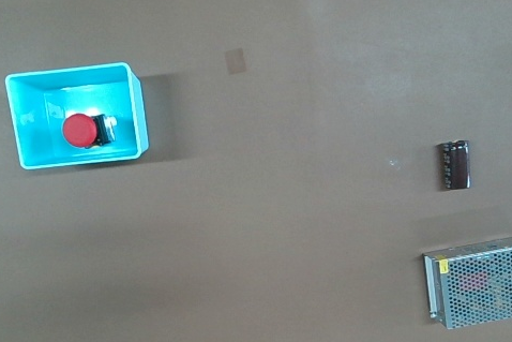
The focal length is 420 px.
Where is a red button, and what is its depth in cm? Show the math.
Pixel: (79, 130)
Edge pixels: (63, 130), (96, 130)
Apparent size = 96 - 63 = 33 px
Physical size ~ 3.8 cm
Distance from the camera = focal length * physical size / apparent size = 420 * 3.8 / 33 = 48.4 cm
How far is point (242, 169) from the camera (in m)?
0.556
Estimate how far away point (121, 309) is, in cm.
58.9
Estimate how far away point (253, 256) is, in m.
0.576
